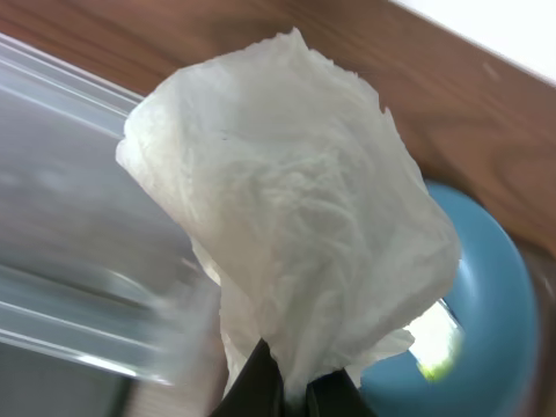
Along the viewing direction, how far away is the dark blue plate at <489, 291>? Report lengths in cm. 31.4 cm.
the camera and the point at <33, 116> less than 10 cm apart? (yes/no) No.
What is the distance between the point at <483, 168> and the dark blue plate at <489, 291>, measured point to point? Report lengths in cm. 11.7 cm.
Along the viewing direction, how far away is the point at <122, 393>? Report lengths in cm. 27.7 cm.
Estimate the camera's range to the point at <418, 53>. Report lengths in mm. 347 mm.
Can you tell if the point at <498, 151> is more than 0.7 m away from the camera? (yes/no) No.
